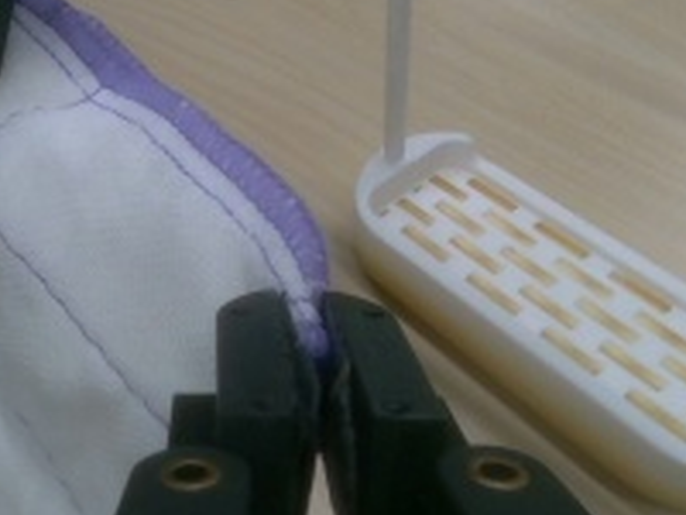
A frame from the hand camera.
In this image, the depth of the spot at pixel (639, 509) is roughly 22.9 centimeters.
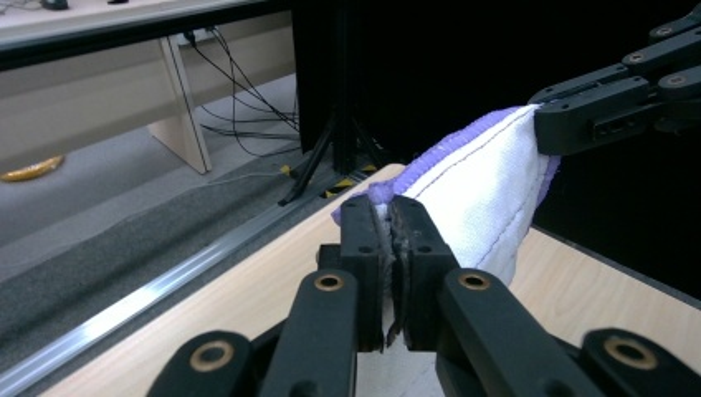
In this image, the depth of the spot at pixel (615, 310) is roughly 43.8 centimeters.
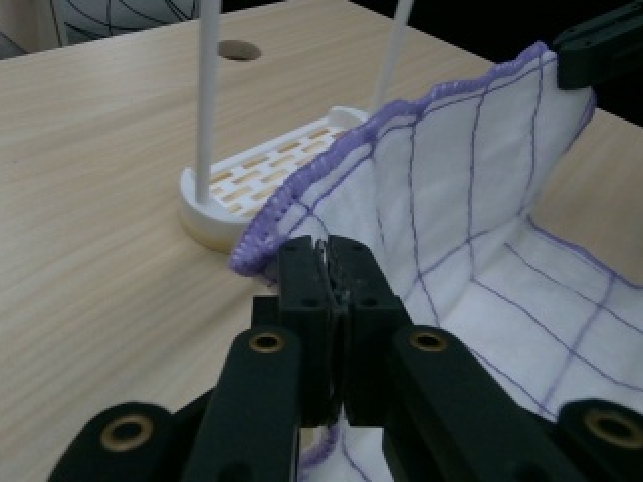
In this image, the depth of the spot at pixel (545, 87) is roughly 22.7 centimeters.
